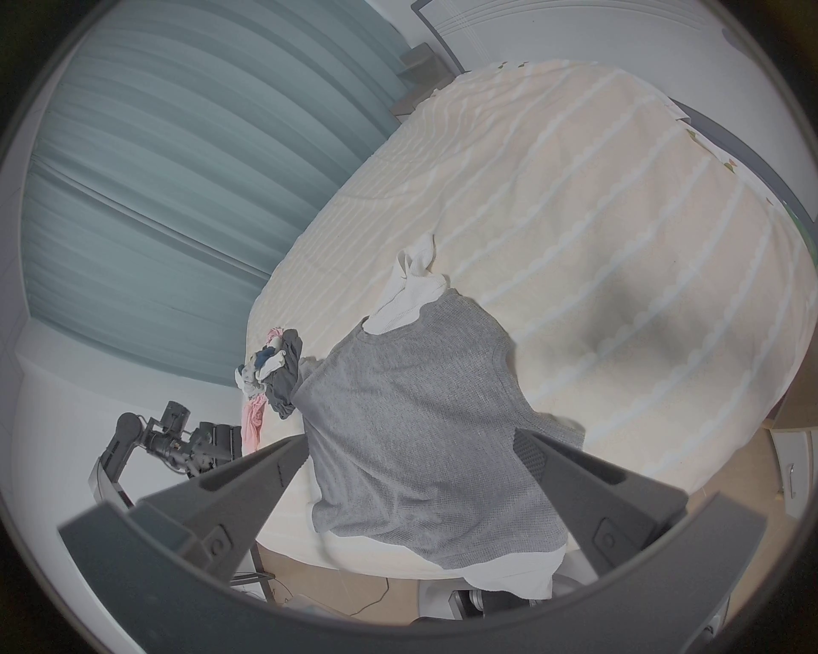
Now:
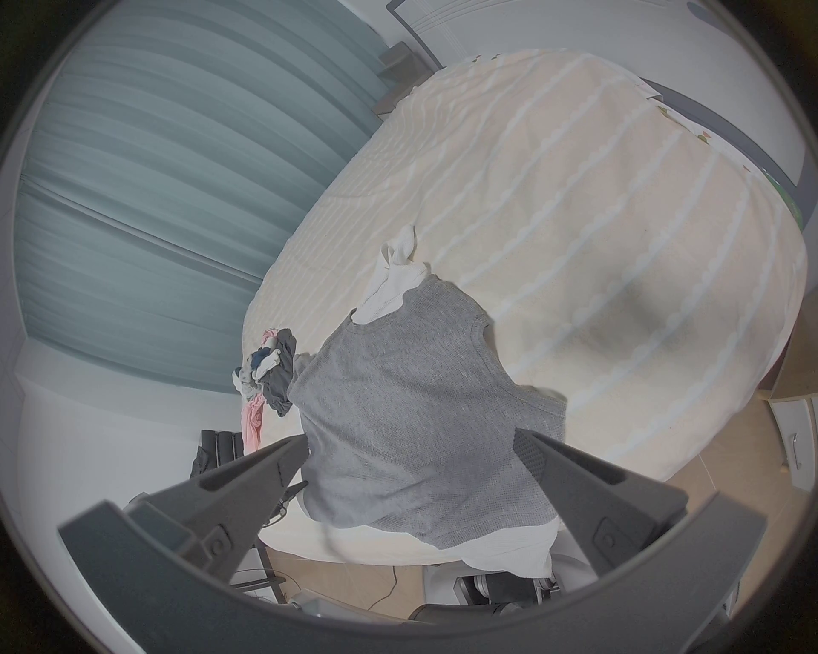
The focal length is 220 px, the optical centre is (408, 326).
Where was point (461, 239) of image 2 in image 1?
[484, 253]
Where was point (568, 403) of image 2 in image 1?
[587, 434]
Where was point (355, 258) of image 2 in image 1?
[368, 263]
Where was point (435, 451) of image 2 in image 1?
[446, 473]
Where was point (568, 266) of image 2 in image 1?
[595, 292]
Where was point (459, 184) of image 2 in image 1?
[483, 194]
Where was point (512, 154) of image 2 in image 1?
[542, 169]
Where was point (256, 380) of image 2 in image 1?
[259, 380]
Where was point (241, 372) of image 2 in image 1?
[244, 371]
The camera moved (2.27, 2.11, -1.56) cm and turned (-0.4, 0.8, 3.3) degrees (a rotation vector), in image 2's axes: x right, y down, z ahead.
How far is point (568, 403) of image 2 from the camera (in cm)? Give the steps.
Same point in image 1: (587, 434)
Lens distortion: too large to triangulate
Depth by eye ~ 21.7 cm
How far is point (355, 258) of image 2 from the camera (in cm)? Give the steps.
Same point in image 1: (368, 263)
Lens distortion: small
With the camera's turn undone = (368, 263) rotated by (0.4, -0.8, -3.3) degrees = (361, 264)
Shift in x = 361 - 355 = 6 px, too small to triangulate
Depth by eye ~ 59.1 cm
